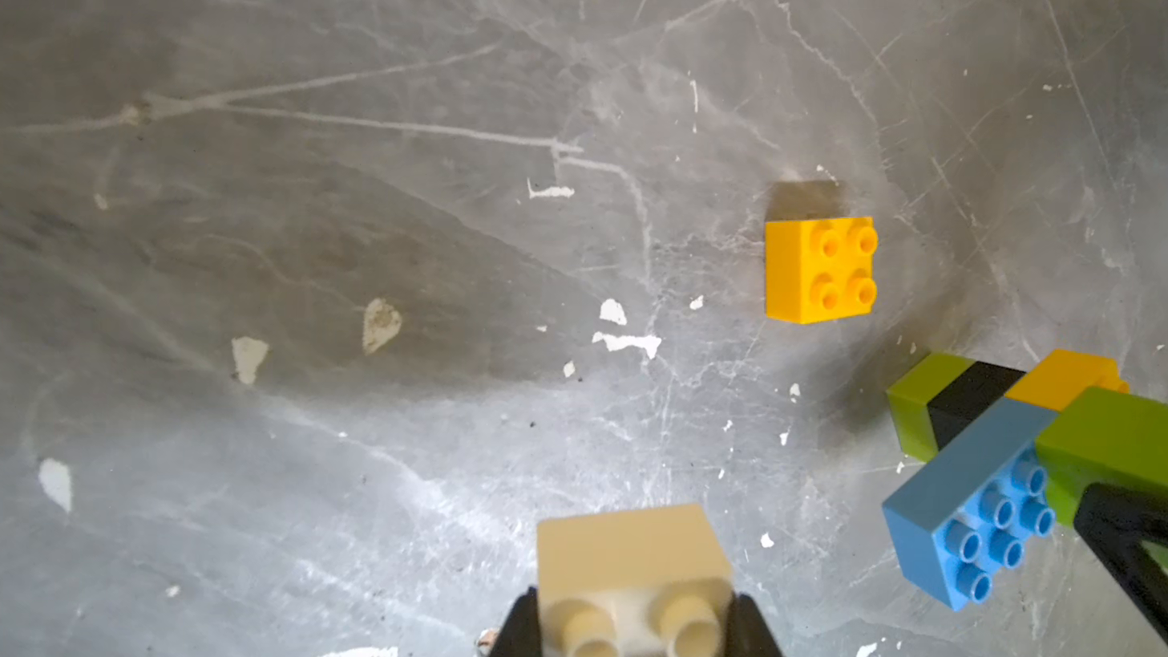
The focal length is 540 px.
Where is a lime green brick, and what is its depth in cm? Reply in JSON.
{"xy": [910, 395], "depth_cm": 21.6}
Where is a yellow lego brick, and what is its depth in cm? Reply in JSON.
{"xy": [819, 285], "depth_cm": 17.3}
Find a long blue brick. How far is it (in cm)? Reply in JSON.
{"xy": [968, 508], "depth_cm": 16.8}
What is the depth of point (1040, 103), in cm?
24.3
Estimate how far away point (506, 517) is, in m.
0.161
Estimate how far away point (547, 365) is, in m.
0.161
